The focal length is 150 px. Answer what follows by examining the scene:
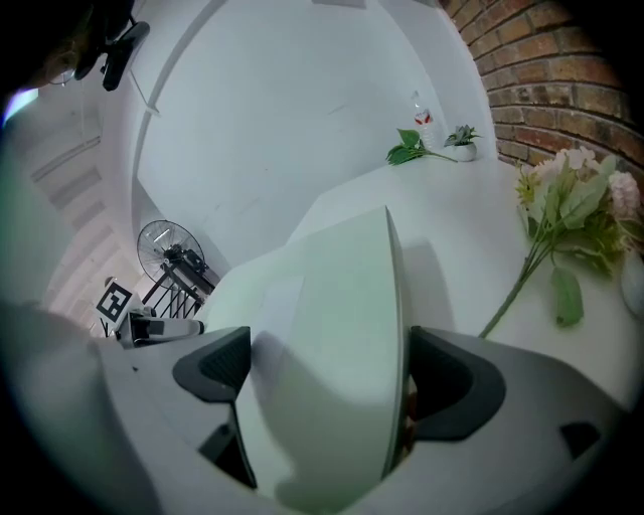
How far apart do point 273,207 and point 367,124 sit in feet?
2.374

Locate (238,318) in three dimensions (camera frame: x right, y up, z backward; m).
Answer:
(-0.076, -0.054, -0.119)

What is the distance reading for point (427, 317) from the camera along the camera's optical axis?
123mm

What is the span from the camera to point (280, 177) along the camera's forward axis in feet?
2.627

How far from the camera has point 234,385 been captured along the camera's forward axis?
0.063m

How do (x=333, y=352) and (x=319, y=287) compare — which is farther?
(x=319, y=287)

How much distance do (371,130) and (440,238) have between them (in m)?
0.656

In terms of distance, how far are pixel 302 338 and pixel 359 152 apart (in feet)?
2.575

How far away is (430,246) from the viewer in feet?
0.582

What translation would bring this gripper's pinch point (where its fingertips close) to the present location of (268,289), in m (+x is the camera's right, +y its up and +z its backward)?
(-0.042, 0.026, -0.017)

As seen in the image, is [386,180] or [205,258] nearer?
[386,180]

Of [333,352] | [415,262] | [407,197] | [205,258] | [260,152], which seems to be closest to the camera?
[333,352]

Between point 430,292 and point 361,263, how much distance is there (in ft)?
0.317

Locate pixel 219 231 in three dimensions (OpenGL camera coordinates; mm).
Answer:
(-980, 234, -1245)

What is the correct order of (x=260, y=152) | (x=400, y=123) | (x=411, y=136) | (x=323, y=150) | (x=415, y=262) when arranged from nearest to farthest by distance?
(x=415, y=262) → (x=411, y=136) → (x=400, y=123) → (x=323, y=150) → (x=260, y=152)

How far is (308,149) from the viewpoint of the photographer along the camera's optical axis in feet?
2.191

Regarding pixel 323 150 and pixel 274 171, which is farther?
pixel 274 171

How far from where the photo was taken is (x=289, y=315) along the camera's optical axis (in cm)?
10.1

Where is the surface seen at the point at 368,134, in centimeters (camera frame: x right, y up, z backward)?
(19.4, 55.1, -56.2)

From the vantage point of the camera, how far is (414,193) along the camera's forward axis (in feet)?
0.956

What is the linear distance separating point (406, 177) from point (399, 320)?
1.457ft

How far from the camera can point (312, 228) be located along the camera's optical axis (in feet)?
1.392

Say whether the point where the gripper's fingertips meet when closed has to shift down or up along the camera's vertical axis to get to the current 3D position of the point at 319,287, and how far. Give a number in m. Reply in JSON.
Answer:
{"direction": "up", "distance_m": 0.032}

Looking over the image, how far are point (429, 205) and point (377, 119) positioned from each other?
1.891ft

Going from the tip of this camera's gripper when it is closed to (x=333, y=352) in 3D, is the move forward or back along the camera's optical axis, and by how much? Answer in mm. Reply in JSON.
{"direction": "back", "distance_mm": 37}

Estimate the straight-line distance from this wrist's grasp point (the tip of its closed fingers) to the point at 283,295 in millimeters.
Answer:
35

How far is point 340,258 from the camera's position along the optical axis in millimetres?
112
